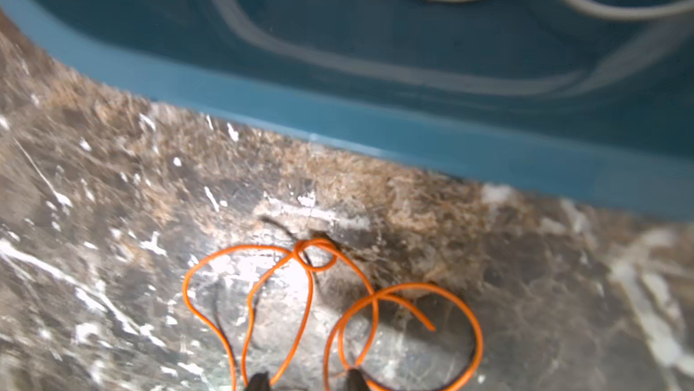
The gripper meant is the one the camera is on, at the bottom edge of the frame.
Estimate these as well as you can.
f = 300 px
to get to the small knot near x=312, y=252, which way does the gripper go and how far on each axis
Report lengths in cm. Roughly is fine.
Go 0 cm right, 2 cm up and 4 cm forward.

What two moves in the plane at right angles to the fingers would put the TCP in line with the blue tray near x=296, y=107, in cm? Roughly is fine.
Correction is 0 cm left and 8 cm up.

i need the depth for the blue tray near x=296, y=107
Report lengths in cm. Roughly is fine.
Maybe 4 cm.

